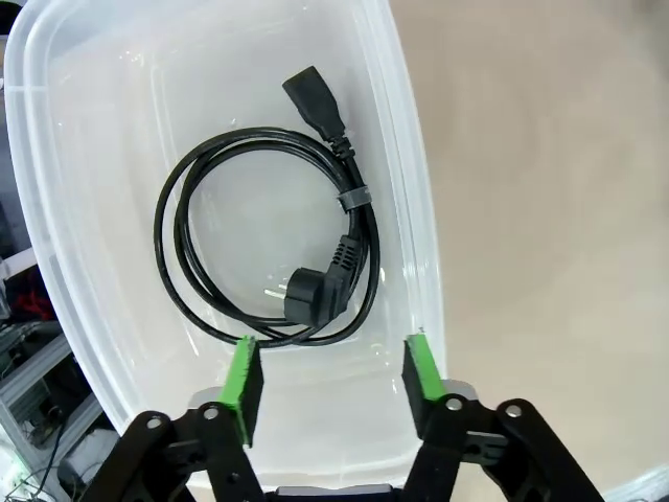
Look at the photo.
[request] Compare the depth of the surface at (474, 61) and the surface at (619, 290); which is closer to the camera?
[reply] surface at (474, 61)
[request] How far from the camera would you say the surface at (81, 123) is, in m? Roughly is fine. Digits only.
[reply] 0.21
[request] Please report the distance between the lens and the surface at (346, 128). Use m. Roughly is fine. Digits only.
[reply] 0.24
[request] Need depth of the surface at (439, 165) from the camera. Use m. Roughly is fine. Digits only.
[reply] 0.25
